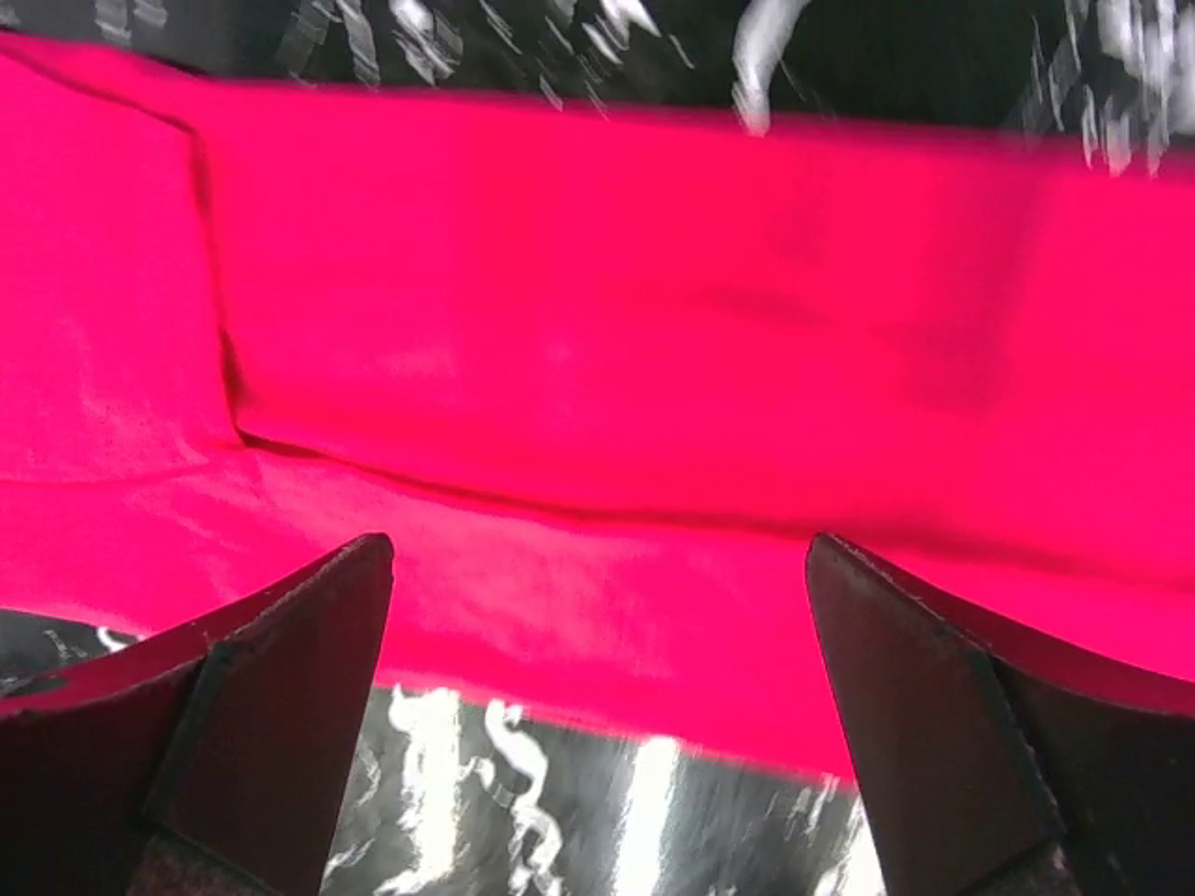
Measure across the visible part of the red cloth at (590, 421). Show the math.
Actual size ≈ 19.9 cm
Endpoints: (560, 715), (622, 113)
Size in pixels = √((622 - 560)² + (715 - 113)²) = 605 px
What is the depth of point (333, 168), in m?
0.207
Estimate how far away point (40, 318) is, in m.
0.242
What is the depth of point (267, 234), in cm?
21.6
